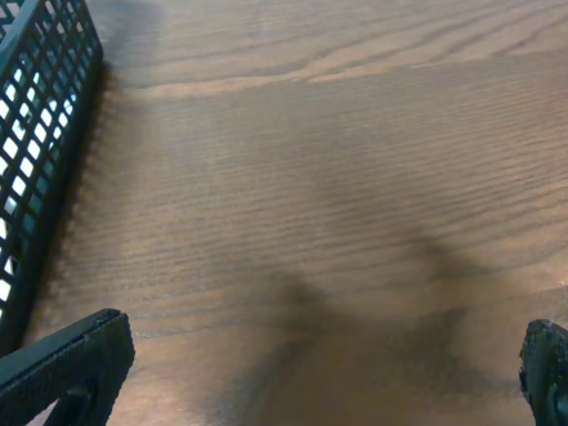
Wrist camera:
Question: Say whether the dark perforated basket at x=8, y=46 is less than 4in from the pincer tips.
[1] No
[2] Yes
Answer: 1

